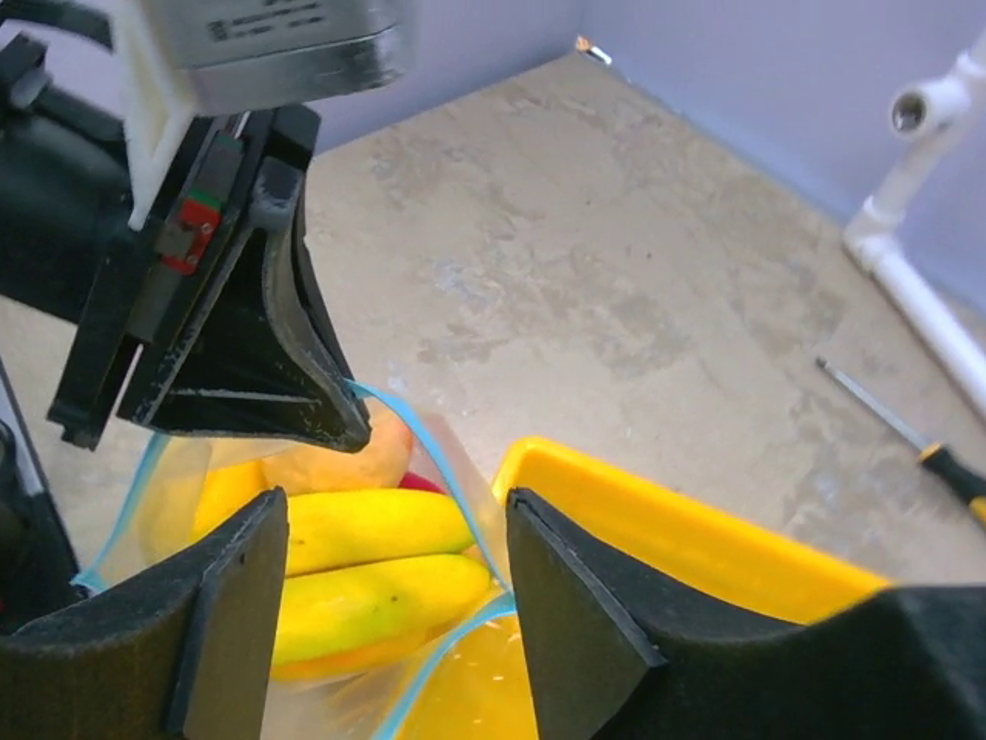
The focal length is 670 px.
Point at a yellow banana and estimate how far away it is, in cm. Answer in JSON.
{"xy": [353, 528], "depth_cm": 31.2}
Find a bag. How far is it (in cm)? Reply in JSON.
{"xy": [449, 692], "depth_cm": 39.4}
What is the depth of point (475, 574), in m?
0.329
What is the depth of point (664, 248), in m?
0.609
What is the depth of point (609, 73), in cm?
77.5
